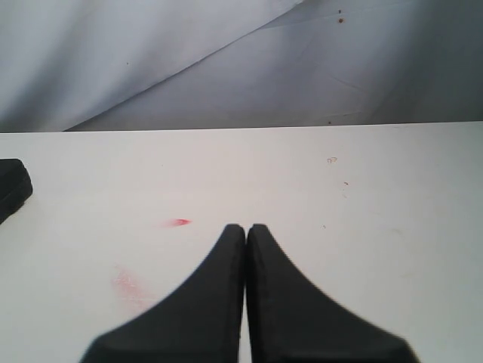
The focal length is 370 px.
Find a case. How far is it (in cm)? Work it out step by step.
Location: (11, 186)
Edges: (16, 159), (16, 211)
Span in the image = 211 − 159 = 52 px
Physical span ≈ 7.0 cm
Distance from the camera = focal length × physical span / span in the image = 370 × 7.0 / 52 = 49.8 cm
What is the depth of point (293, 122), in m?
1.013
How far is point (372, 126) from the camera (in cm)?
65.7
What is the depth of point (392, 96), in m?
0.949
